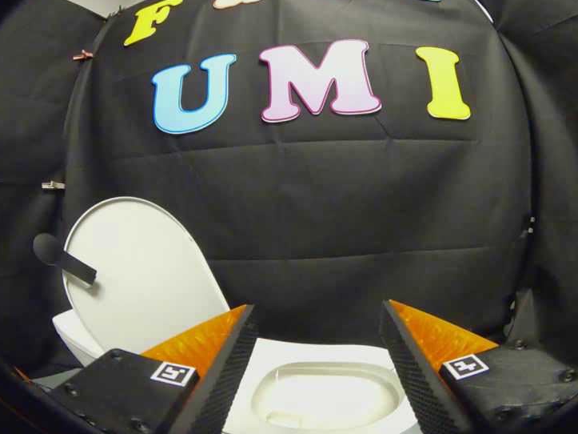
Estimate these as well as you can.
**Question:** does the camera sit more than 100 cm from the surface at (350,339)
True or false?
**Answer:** False

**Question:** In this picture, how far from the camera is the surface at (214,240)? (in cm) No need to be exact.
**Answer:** Roughly 79 cm

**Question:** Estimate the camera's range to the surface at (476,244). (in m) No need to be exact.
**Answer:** Roughly 0.70 m

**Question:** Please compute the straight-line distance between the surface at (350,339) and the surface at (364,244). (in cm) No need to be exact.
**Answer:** Roughly 39 cm

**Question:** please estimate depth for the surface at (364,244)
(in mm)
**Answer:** Roughly 743 mm

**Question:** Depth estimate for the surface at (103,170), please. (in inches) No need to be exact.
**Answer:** Roughly 32 in

